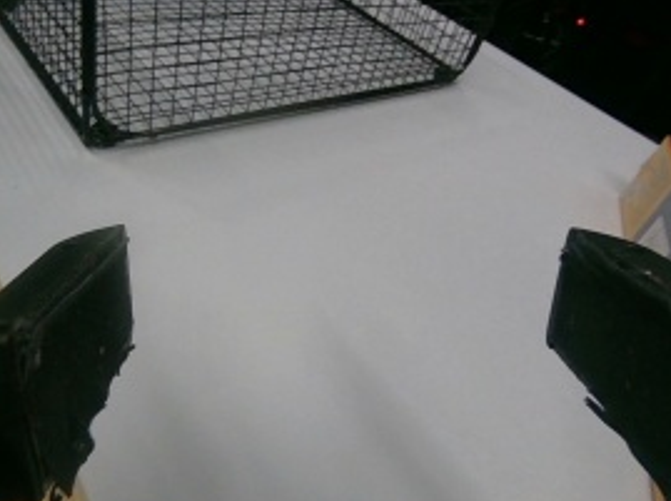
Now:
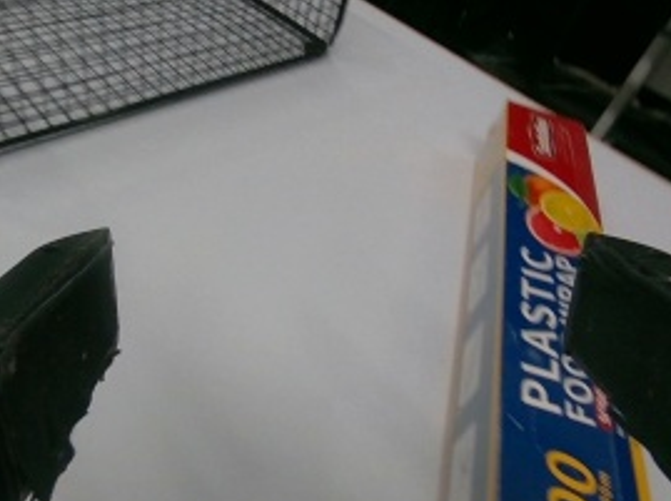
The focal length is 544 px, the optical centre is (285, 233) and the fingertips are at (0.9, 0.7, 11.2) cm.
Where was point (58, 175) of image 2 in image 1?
[217, 164]
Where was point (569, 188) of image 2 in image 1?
out of view
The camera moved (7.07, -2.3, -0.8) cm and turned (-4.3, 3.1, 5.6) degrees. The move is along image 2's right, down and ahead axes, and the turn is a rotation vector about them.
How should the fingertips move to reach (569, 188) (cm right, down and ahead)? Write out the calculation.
Match in image 1: out of view, so can't triangulate
Depth ≈ 29.4 cm
Right of the camera ≈ 15.5 cm
Down from the camera ≈ -2.5 cm
From the fingertips = (right, down, depth) − fingertips = (15.5, -2.5, 29.4) − (0.9, 0.7, 11.2) = (14.6, -3.2, 18.2) cm
Would the fingertips close on that exact spot? no
